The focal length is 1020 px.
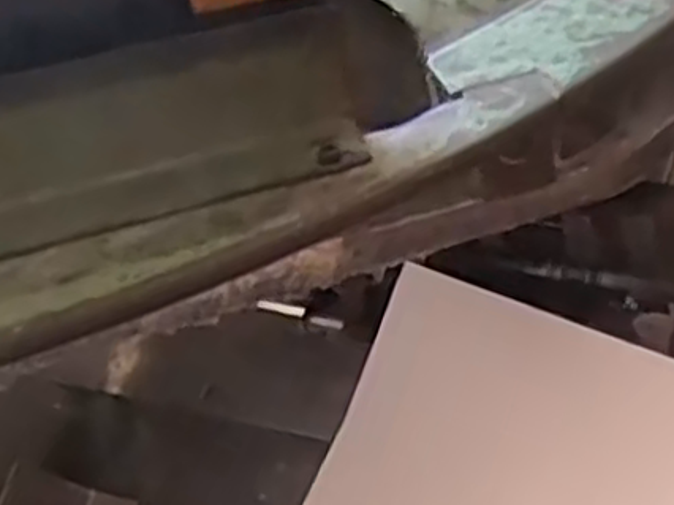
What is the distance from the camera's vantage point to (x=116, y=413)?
55.7 centimetres

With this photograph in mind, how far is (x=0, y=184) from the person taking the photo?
36.2 cm

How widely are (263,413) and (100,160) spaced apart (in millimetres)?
202

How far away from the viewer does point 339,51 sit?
36.3 centimetres

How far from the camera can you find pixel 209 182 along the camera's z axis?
0.357 meters

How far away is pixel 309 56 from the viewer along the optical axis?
14.22 inches

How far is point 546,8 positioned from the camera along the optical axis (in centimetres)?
43.2

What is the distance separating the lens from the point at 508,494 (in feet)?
1.536

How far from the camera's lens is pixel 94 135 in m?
0.361

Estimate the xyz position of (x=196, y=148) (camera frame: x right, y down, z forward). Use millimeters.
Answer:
(-49, -38, 370)

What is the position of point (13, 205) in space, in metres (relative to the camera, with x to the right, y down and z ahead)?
(-0.110, -0.017, 0.364)

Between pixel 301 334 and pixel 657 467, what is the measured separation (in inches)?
7.53

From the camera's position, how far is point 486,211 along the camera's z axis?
1.346ft

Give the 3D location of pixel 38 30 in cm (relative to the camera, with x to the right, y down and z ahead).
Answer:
(-9.8, -7.4, 34.5)

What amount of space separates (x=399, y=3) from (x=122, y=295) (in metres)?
0.192

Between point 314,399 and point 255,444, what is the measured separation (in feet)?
0.117
